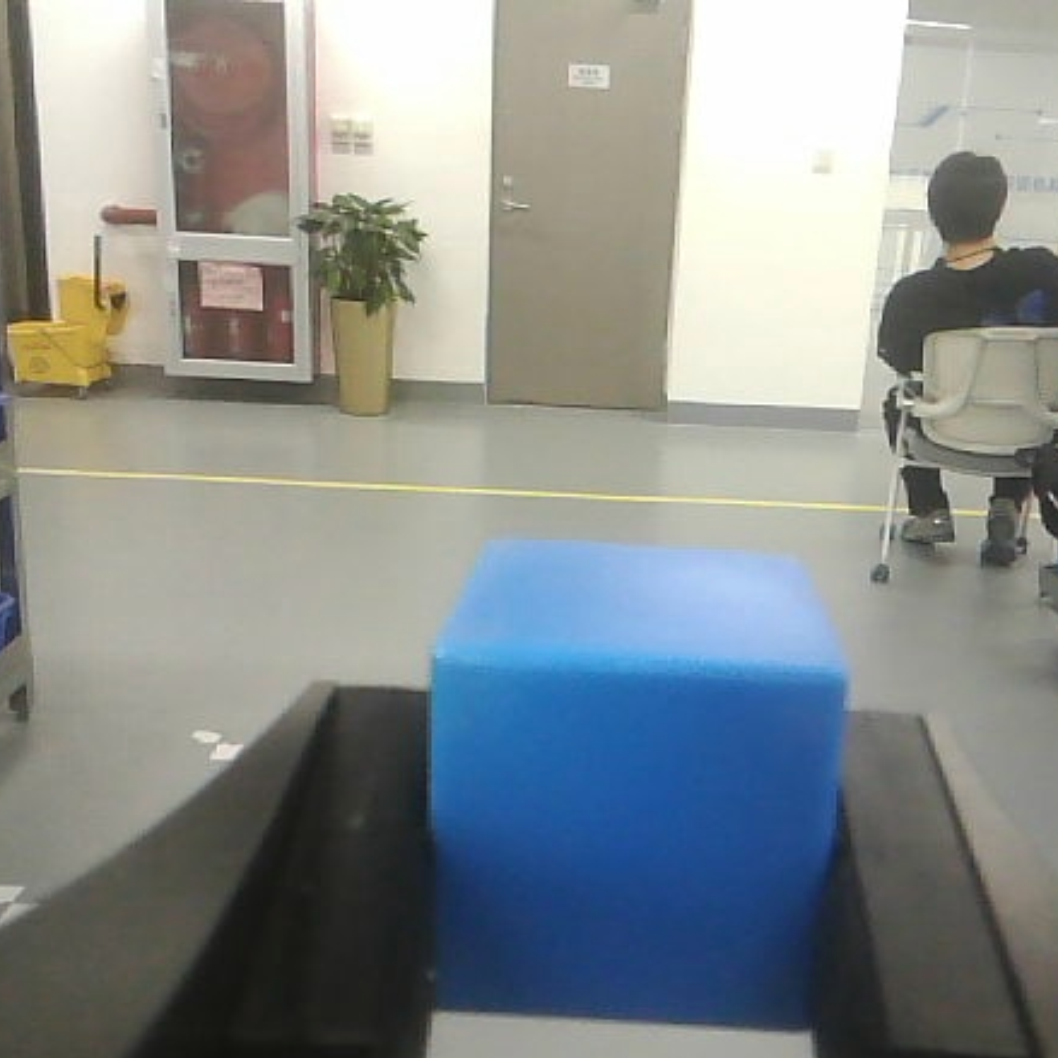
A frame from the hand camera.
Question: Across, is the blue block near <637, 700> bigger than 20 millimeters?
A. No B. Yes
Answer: B

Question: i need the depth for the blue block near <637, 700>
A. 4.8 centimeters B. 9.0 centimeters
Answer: B

